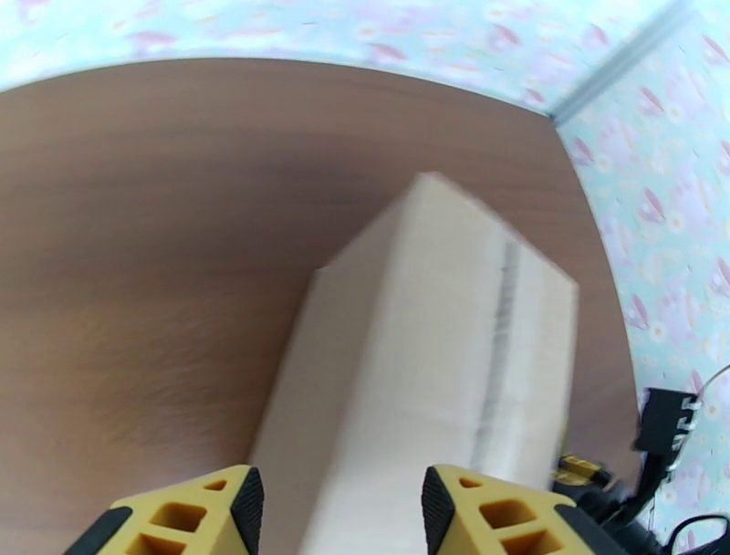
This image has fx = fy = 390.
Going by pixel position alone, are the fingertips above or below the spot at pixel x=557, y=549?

above

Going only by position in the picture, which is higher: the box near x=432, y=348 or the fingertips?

the box near x=432, y=348

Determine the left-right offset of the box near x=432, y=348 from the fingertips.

3.5 centimetres right

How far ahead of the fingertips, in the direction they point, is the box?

7.5 centimetres

